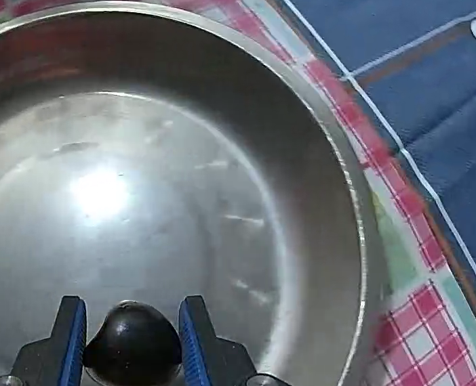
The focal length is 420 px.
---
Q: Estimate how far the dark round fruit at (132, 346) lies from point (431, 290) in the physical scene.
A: about 0.143 m
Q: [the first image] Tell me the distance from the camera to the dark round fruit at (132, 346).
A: about 0.102 m
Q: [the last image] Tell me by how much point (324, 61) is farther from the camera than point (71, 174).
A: about 0.037 m
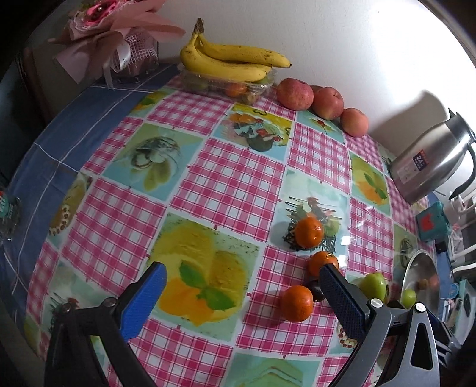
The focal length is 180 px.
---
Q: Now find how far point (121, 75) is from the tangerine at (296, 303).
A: about 0.545 m
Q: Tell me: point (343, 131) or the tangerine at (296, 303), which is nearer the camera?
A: the tangerine at (296, 303)
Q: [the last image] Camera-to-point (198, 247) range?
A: about 0.190 m
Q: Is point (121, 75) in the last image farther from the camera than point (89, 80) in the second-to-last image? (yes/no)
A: yes
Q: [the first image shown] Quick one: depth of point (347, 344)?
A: about 0.137 m
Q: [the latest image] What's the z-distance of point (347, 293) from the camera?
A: about 0.073 m
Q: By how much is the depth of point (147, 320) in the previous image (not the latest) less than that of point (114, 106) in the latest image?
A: 0.151 m
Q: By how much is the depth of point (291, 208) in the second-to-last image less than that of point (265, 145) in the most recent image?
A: 0.093 m
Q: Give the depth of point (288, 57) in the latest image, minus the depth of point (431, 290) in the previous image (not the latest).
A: 0.112 m
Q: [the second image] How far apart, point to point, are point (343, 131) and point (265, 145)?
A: about 0.234 m
